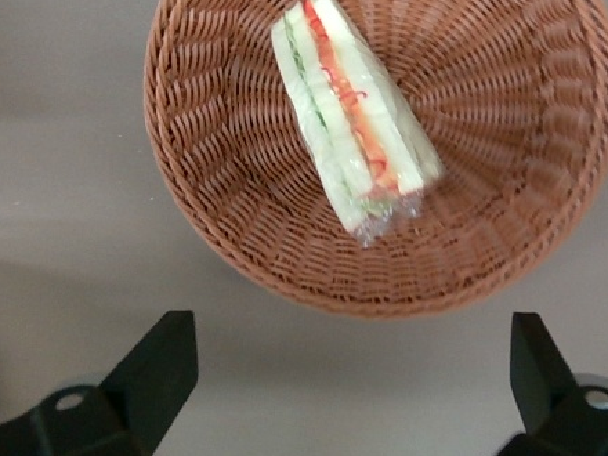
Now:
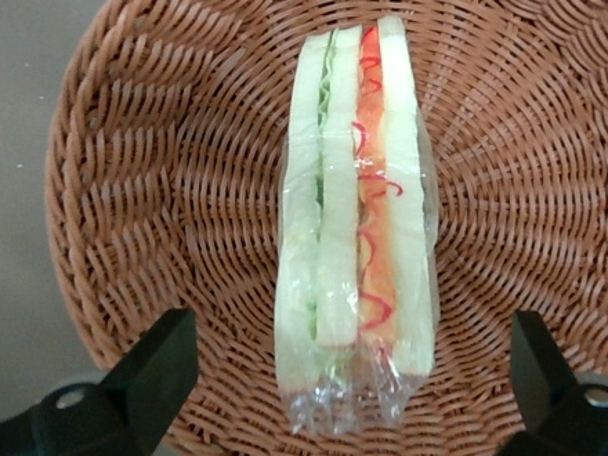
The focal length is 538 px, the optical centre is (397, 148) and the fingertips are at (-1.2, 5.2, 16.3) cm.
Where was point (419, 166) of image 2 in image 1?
[369, 74]
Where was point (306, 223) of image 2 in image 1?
[320, 139]
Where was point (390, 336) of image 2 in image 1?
[391, 176]
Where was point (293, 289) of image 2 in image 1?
[329, 178]
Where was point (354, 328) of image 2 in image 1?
[370, 181]
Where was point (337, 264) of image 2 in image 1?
[346, 152]
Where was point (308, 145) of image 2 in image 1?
[302, 96]
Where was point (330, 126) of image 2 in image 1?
[310, 77]
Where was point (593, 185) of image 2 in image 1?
[528, 66]
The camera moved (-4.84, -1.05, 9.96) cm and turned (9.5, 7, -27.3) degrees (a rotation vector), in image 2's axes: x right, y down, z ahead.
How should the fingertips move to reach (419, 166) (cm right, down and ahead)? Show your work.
Match in image 1: (369, 74)
Lens distortion: small
Without the rotation = (369, 74) rotated by (-9.5, -7, 27.3) degrees = (322, 140)
Disparity in x = 322 − 419 = -97 px
Pixels from centre = 322 − 397 = -75 px
Depth = (focal length × move right − pixels from centre × move ahead) ÷ disparity = (538 × (-4.84) − (-75) × 9.96) ÷ (-97) = (-2603.92 − (-747)) ÷ (-97) = -1856.92 ÷ (-97) = 19.1 cm
Right of the camera = (x − centre x) × depth ÷ focal length = (419 − 397) × 19.1 ÷ 538 = 0.8 cm
Down from the camera = (y − centre y) × depth ÷ focal length = (166 − 148) × 19.1 ÷ 538 = 0.6 cm
Offset = (right, down, depth) − fingertips = (0.8, 0.6, 19.1) − (-1.2, 5.2, 16.3) = (2.0, -4.6, 2.8) cm
Is that point where the fingertips would close? no
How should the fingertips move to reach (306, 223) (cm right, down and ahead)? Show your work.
Match in image 1: (320, 139)
Lens distortion: small
Without the rotation = (320, 139) rotated by (-9.5, -7, 27.3) degrees = (245, 175)
Disparity in x = 245 − 306 = -61 px
Pixels from centre = 245 − 397 = -152 px
Depth = (focal length × move right − pixels from centre × move ahead) ÷ disparity = (538 × (-4.84) − (-152) × 9.96) ÷ (-61) = (-2603.92 − (-1513.92)) ÷ (-61) = -1090 ÷ (-61) = 17.9 cm
Right of the camera = (x − centre x) × depth ÷ focal length = (306 − 397) × 17.9 ÷ 538 = -3.0 cm
Down from the camera = (y − centre y) × depth ÷ focal length = (223 − 148) × 17.9 ÷ 538 = 2.5 cm
Offset = (right, down, depth) − fingertips = (-3.0, 2.5, 17.9) − (-1.2, 5.2, 16.3) = (-1.8, -2.7, 1.6) cm
Is that point where the fingertips would close? no
